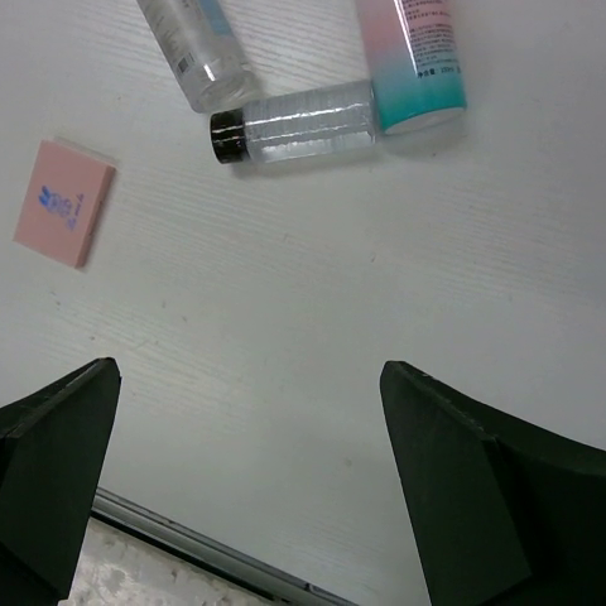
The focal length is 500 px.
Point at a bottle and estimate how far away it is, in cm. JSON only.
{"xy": [205, 56], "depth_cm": 26.7}
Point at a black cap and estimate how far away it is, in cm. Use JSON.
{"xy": [227, 125], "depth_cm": 27.6}
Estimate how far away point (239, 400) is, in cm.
32.7
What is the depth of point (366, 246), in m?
0.296
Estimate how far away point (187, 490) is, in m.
0.345
